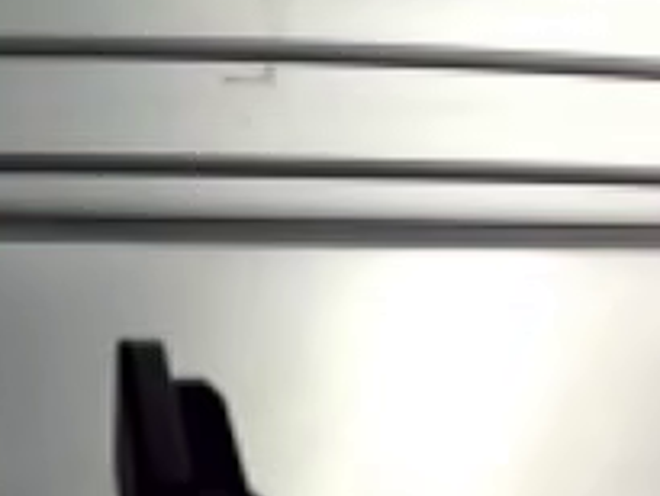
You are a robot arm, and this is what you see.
1. If I'm looking through this camera, how far away is the point at <584, 391>?
(A) 590 mm
(B) 301 mm
(A) 590 mm
2. Of the point at <20, 436> and the point at <136, 436>, which one is farther from the camera?
(A) the point at <136, 436>
(B) the point at <20, 436>
(B) the point at <20, 436>
3. Can you estimate how far the point at <30, 149> is from the point at <20, 436>?
(A) 370 mm
(B) 224 mm
(C) 135 mm
(C) 135 mm
4. Tell me the distance from the camera to the point at <30, 149>.
(A) 494 mm
(B) 896 mm
(A) 494 mm
5. The point at <301, 323> — depth?
(A) 543 mm
(B) 340 mm
(A) 543 mm
6. Depth to the point at <500, 239>, please.
(A) 550 mm
(B) 302 mm
(A) 550 mm
